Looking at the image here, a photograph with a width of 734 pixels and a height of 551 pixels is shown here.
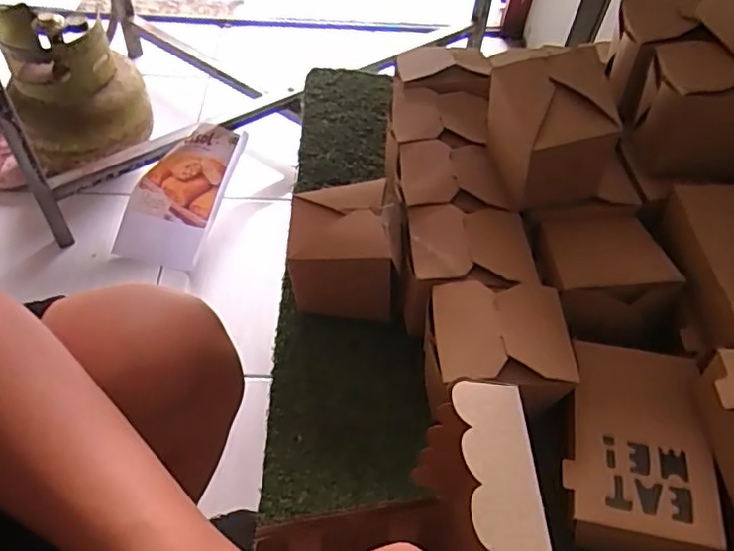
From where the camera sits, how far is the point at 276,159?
1.350 m

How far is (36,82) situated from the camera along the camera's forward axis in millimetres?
1074

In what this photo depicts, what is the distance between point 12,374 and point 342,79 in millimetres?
566

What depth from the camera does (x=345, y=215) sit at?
1.554ft

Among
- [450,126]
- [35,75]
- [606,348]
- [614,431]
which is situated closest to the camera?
[614,431]

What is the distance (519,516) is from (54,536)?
0.774 ft

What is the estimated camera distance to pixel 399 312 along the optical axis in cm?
51.3

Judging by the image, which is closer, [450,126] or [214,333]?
[214,333]

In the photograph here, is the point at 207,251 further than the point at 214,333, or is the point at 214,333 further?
the point at 207,251

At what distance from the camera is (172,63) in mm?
1454

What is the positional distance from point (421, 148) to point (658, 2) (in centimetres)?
25.3

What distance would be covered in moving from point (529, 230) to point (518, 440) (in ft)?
0.916

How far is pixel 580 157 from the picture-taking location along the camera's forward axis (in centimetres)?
45.9

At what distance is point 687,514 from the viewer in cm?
39.5

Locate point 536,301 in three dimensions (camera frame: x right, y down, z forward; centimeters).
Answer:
(12.3, 2.0, 45.0)

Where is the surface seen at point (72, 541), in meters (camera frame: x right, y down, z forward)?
(-0.150, 0.135, 0.292)

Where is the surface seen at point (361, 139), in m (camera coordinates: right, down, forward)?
(-0.009, -0.154, 0.693)

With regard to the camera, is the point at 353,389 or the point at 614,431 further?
the point at 353,389

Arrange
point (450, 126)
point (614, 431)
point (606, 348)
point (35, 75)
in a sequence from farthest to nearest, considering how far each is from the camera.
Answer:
point (35, 75), point (450, 126), point (606, 348), point (614, 431)

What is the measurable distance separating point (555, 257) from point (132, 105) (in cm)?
94.7

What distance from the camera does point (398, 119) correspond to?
0.584 meters

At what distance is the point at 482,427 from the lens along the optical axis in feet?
0.852

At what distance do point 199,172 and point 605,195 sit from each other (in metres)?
0.851
